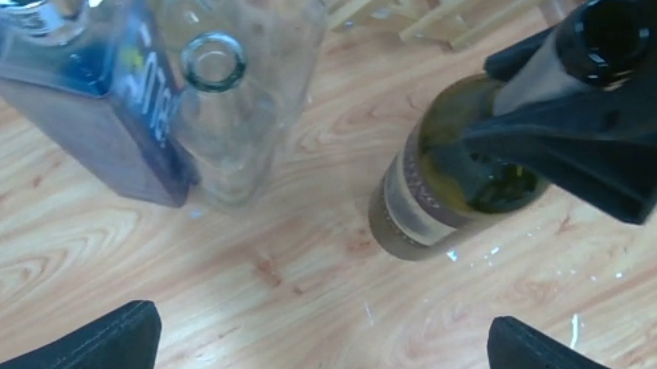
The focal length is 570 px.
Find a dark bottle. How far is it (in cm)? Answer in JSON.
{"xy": [451, 189], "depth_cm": 28.2}
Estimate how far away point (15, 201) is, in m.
0.48
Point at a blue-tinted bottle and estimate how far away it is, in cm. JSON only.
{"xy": [76, 68], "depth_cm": 22.7}
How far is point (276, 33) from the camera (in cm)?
32.1
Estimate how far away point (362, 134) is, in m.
0.53
